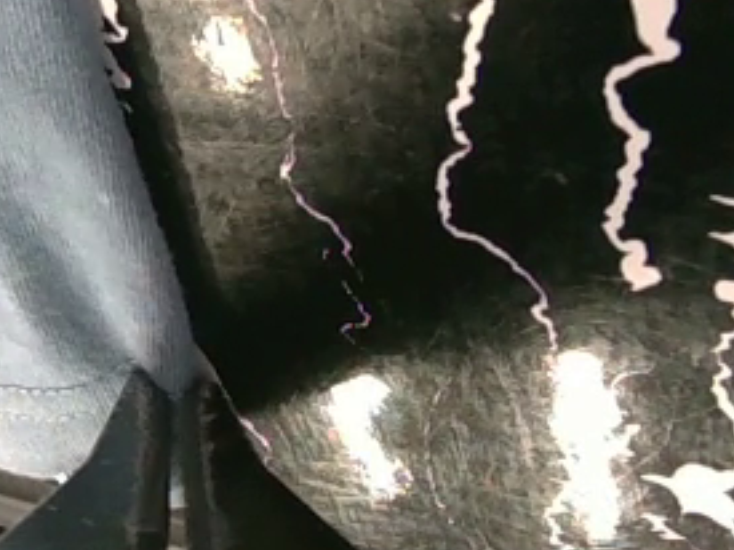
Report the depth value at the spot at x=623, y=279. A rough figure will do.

0.10 m

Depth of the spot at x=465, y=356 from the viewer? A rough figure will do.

0.12 m

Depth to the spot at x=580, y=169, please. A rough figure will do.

0.10 m

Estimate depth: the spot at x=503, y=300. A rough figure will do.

0.11 m

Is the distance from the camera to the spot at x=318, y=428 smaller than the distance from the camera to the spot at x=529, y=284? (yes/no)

no

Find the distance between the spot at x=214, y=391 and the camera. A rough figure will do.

0.14 m

